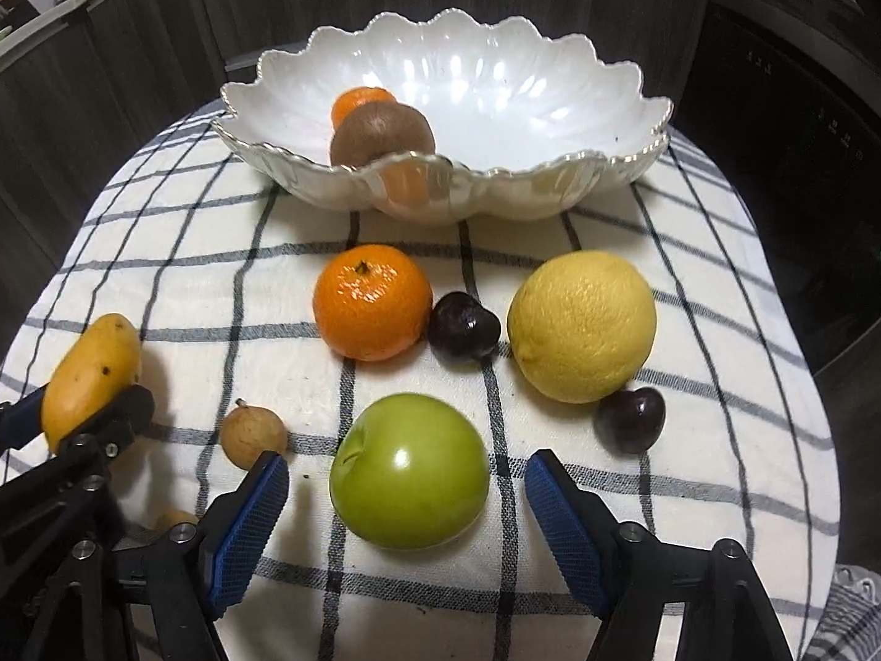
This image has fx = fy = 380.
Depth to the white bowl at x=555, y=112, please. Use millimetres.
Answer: The camera is 235 millimetres from the white bowl at x=555, y=112.
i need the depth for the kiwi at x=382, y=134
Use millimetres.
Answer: Around 163 millimetres.
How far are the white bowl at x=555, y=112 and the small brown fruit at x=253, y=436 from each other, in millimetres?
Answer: Roughly 295 millimetres in a straight line.
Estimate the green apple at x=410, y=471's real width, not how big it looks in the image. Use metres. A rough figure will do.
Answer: Probably around 0.04 metres.
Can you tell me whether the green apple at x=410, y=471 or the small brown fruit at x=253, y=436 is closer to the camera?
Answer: The closer one is the green apple.
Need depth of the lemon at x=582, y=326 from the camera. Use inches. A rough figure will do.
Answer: The camera is 4 inches from the lemon at x=582, y=326.
